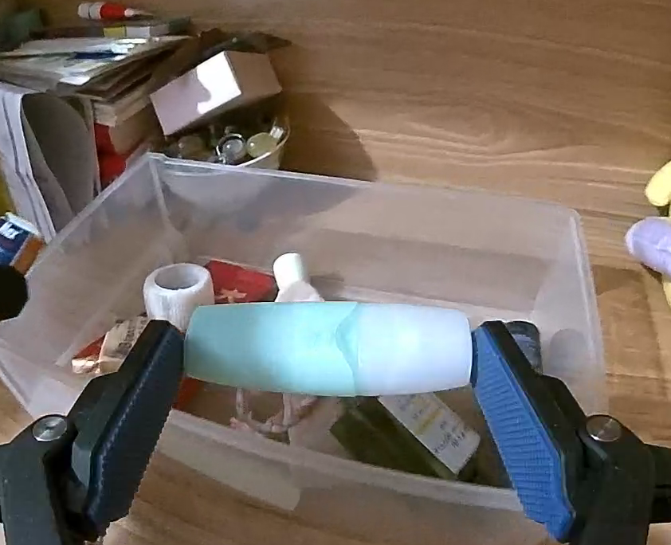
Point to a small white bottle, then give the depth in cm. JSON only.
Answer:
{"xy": [294, 281], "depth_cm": 28.4}

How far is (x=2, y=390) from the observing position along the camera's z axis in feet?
0.80

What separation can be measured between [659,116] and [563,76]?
0.08m

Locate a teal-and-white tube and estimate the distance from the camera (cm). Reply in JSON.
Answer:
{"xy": [328, 349], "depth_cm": 11.5}

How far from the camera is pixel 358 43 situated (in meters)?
0.33

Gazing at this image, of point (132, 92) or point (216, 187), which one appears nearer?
point (216, 187)

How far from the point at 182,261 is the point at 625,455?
0.30m

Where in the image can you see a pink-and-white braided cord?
[276, 422]

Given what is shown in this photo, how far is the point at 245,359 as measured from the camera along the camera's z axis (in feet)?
0.38

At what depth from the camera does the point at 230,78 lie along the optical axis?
0.30 meters

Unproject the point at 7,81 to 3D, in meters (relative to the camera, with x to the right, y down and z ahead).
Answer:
(-0.245, -0.134, 0.286)

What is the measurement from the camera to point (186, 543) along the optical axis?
189mm

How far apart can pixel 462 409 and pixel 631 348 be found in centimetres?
11.6

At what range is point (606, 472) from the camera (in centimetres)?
6.7

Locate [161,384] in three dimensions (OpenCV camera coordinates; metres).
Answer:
(-0.038, 0.026, 0.103)

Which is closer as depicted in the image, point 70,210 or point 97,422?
point 97,422

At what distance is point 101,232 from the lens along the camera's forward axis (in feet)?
0.84

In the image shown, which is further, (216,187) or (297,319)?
(216,187)

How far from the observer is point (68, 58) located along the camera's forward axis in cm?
28.6

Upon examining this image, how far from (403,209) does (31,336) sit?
0.21 meters
